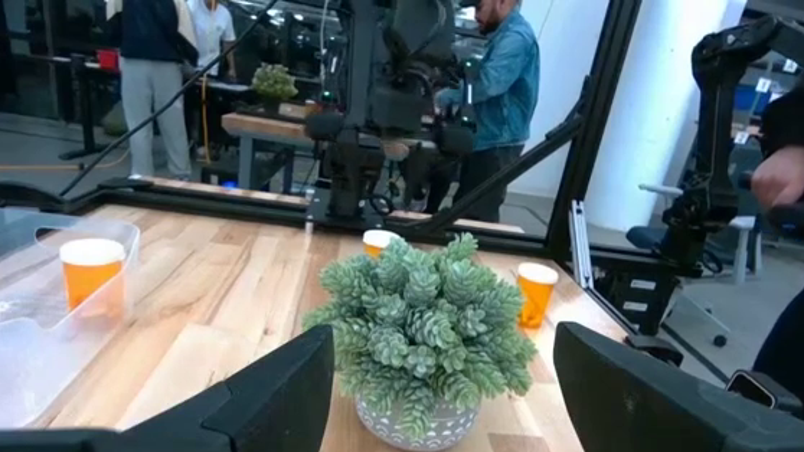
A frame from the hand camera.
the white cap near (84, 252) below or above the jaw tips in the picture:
Above.
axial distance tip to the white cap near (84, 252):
0.26 m.
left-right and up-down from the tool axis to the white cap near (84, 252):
0.27 m left, then 0.06 m down.
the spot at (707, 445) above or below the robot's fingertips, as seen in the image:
Below.
